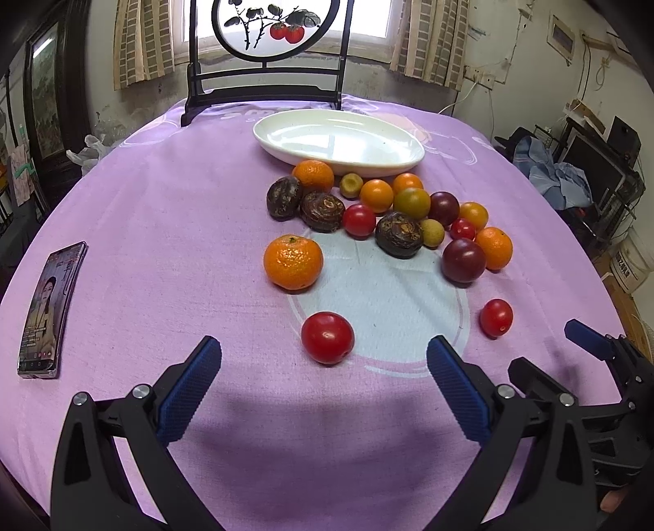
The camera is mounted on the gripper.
the depth at the black framed round screen @ (266, 56) in centimeters? Answer in a sentence.
The depth of the black framed round screen @ (266, 56) is 38.7 centimetres.
I wonder if the red tomato @ (327, 337) is further away from the camera than the orange @ (293, 262).
No
How far back from the spot at (154, 244) is the white oval dish @ (339, 141) along the optical axis in centimeters? Answer in a sentence.
The additional distance from the camera to the white oval dish @ (339, 141), beyond the spot at (154, 244), is 16.5 centimetres.
In the actual world, the white oval dish @ (339, 141) is how far from the red tomato @ (327, 337) in centimeters? Answer in a sentence.
From the white oval dish @ (339, 141) to the red tomato @ (327, 337) it is 33.3 centimetres.
The orange @ (293, 262) and the black framed round screen @ (266, 56): distance in centimeters? Answer in a sentence.
Taking depth into account, the orange @ (293, 262) and the black framed round screen @ (266, 56) are 51.3 centimetres apart.
Distance from the spot at (314, 269) to the spot at (240, 262) in centimeters? Answer in a sentence.
The actual distance between the spot at (240, 262) and the spot at (314, 269) is close to 6.6 centimetres.
Depth reading at the spot at (389, 474) in centimeters? Answer in a sentence.
The camera is separated from the spot at (389, 474) by 10.5 centimetres.
